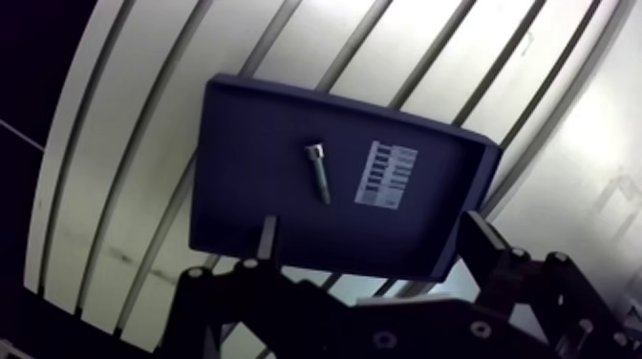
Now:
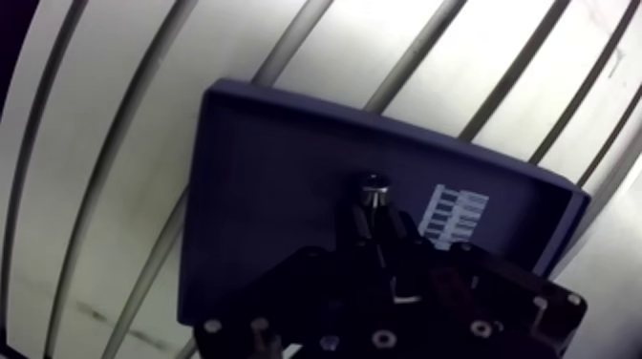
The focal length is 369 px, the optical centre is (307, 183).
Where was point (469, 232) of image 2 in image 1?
[405, 179]
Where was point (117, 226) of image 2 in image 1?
[145, 181]
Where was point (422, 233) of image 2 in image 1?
[366, 179]
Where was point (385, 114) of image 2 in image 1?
[331, 91]
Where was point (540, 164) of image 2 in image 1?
[463, 125]
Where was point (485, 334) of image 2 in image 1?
on the gripper
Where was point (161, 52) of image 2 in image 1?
[177, 56]
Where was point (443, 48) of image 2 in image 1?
[371, 43]
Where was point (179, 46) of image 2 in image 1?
[189, 52]
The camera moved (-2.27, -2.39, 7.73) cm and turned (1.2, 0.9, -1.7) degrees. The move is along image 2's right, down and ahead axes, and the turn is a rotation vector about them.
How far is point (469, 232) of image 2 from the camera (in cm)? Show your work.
Match in image 1: (405, 179)
Lens distortion: too large to triangulate
Estimated depth ~ 19.5 cm
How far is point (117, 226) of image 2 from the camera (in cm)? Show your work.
Match in image 1: (145, 181)
Lens distortion: too large to triangulate
Estimated depth ~ 18.6 cm
